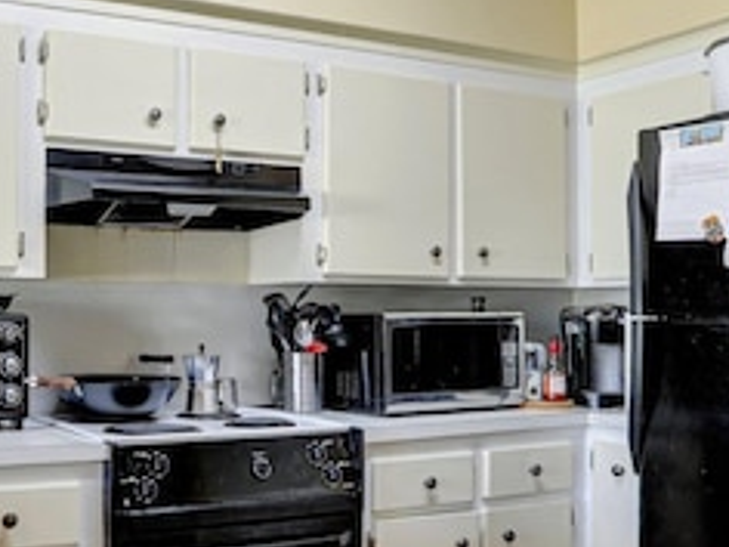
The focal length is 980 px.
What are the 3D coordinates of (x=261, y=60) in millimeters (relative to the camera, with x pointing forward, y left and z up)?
(2897, 315, 622)

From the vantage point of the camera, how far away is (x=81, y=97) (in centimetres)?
255

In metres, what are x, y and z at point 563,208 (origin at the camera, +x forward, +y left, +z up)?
(3.60, -0.66, 0.22)

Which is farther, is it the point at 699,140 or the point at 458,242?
the point at 458,242

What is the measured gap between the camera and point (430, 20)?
10.6 feet

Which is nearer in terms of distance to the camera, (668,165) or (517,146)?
(668,165)

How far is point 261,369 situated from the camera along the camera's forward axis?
3.21 metres

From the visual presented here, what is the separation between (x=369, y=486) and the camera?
2.74m

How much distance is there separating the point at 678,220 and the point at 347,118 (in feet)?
3.18

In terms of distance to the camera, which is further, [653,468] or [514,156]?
[514,156]

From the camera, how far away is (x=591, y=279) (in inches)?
141

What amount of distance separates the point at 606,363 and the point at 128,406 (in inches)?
64.8

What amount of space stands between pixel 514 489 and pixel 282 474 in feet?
2.78

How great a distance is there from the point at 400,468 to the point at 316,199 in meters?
0.83

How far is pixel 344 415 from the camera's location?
2.96 metres

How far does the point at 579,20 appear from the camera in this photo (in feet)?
12.0

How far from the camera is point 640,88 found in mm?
3480

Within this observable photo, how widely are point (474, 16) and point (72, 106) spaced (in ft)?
4.71

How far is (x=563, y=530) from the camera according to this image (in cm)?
321

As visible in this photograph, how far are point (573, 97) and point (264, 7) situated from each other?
51.5 inches

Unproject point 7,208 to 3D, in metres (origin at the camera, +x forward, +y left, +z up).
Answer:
(2.41, 0.92, 0.17)
